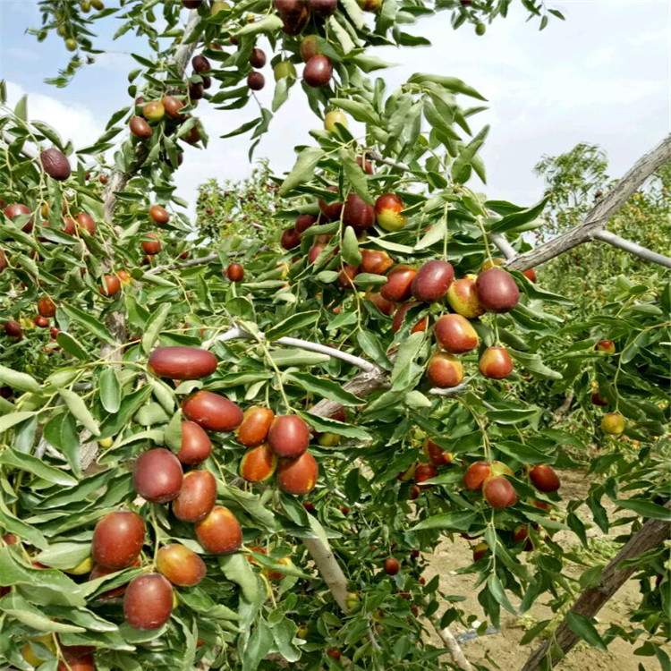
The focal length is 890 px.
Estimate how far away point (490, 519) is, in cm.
67.6
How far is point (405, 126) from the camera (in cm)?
61.3
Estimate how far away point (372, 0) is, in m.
0.724
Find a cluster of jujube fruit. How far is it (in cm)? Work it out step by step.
Location: (195, 488)
Endpoints: (125, 617), (251, 408)
Size in pixels = √((251 − 125)² + (617 − 408)²) = 244 px
Physical size ≈ 14.2 cm
Distance from the camera = focal length × physical size / size in pixels = 890 × 14.2 / 244 = 51.8 cm
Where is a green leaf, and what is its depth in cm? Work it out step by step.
Location: (325, 388)
Endpoints: (288, 375), (361, 403)
Size in pixels = √((361 − 288)² + (403 − 375)²) = 78 px
Physical size ≈ 5.0 cm
Distance from the camera = focal length × physical size / size in pixels = 890 × 5.0 / 78 = 57.1 cm
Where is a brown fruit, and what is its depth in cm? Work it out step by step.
Location: (182, 362)
Endpoints: (148, 361), (216, 363)
Size in pixels = √((216 − 148)² + (363 − 361)²) = 68 px
Physical size ≈ 4.0 cm
Distance from the camera = focal length × physical size / size in pixels = 890 × 4.0 / 68 = 52.4 cm
